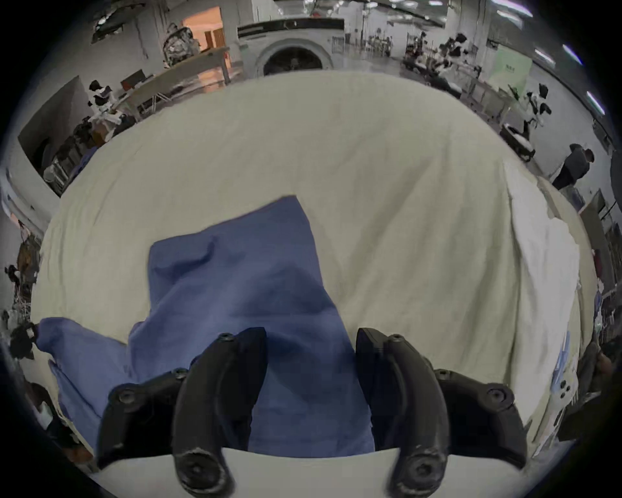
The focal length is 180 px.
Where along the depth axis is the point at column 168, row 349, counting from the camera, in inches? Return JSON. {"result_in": 5.6}
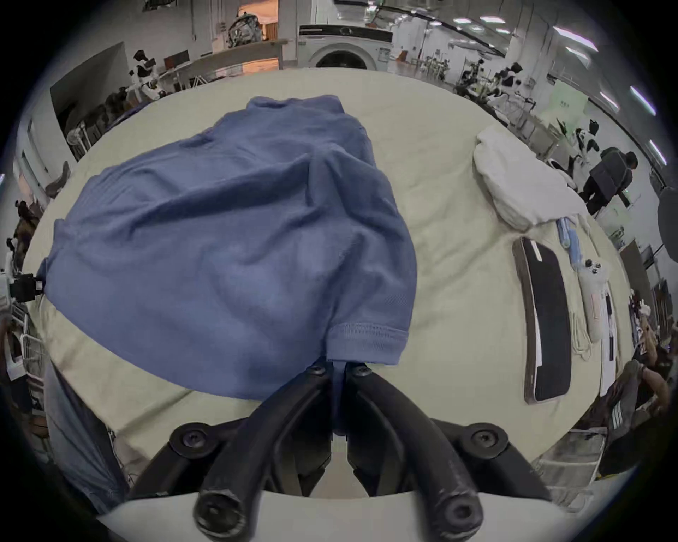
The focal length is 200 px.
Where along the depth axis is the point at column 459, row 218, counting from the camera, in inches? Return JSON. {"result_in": 6.3}
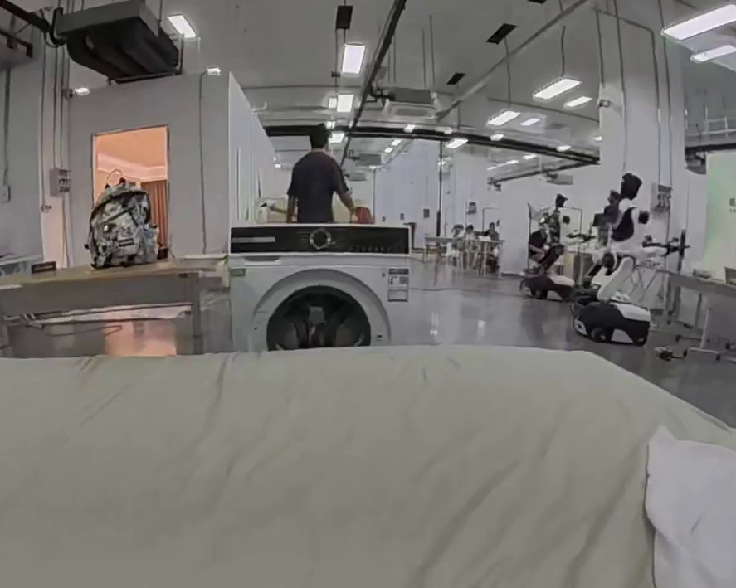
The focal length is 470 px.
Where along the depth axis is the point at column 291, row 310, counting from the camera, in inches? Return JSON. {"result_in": 60.8}
